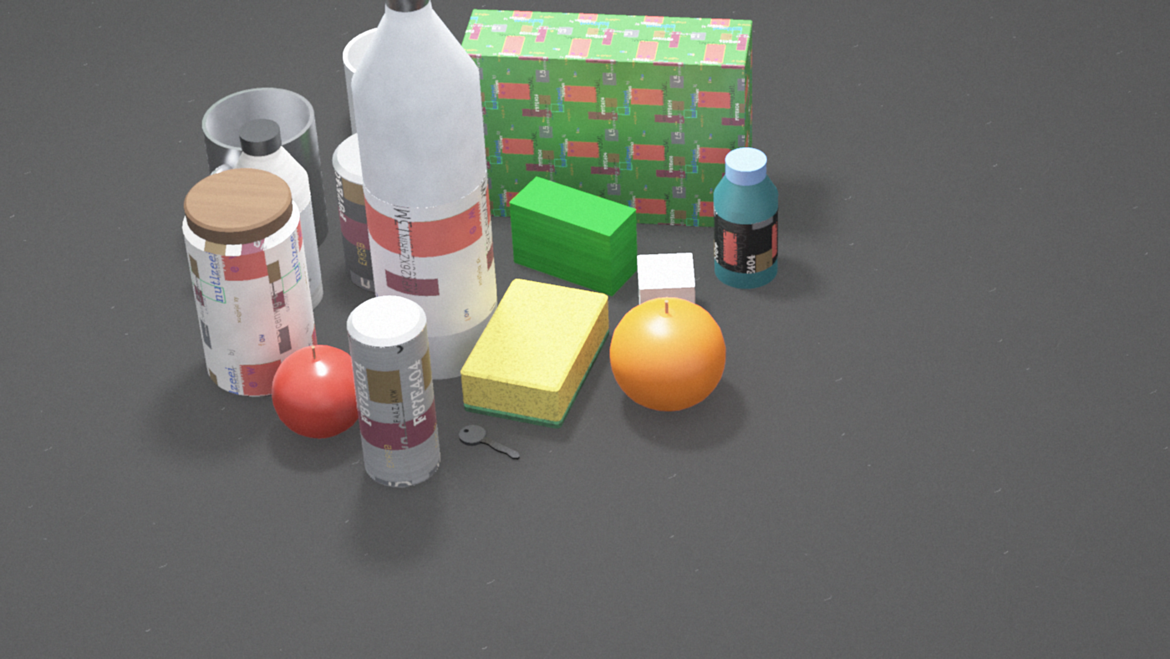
Not the pixel distance, the real one: how far is the jar at (247, 277) from the block at (574, 236)? In m, please. No need to be exact. Tell me briefly. Answer: Looks like 0.3 metres.
What depth does the camera see the jar at (247, 277) at? In m, please. No need to be exact. Answer in a sentence. Answer: It's 1.8 metres away.
The point at (586, 7) is how far from the can at (394, 390)? In m, please. No need to be exact. Tell me briefly. Answer: Around 0.6 metres.
Farther one, the point at (1093, 41) or the can at (394, 390)? Tell me briefly. Answer: The point at (1093, 41).
If you measured straight from the point at (1093, 41) to the key at (480, 437) with a ruler, what would you get? In m, please. No need to be exact. Tell me briefly. Answer: Somewhere around 0.7 metres.
Please tell me the depth of the block at (574, 236) as seen from the camera. In m, please. No need to be exact. Answer in a sentence. Answer: The block at (574, 236) sits about 1.9 metres away.
What's the straight distance from the point at (697, 524) over to the point at (536, 0)? In m, please. No need to be exact. Tell me briefly. Answer: About 0.7 metres, straight-line.
